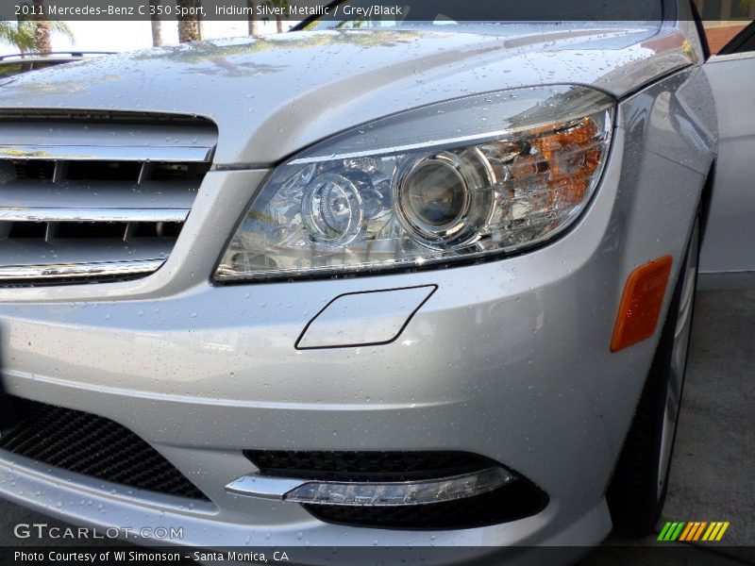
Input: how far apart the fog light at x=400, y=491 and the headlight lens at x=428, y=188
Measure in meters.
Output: About 0.40 meters, straight-line.
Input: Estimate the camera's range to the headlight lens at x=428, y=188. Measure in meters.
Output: Roughly 1.49 meters.
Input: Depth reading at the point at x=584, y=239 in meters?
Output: About 1.45 meters.
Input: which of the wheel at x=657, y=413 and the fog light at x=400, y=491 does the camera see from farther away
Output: Farther: the wheel
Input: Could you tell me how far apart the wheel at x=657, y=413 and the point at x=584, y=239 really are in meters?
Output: Around 0.41 meters.
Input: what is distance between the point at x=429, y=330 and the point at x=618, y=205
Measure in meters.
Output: ~0.31 meters
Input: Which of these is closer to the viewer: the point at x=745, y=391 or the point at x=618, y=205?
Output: It looks like the point at x=618, y=205 is nearer.
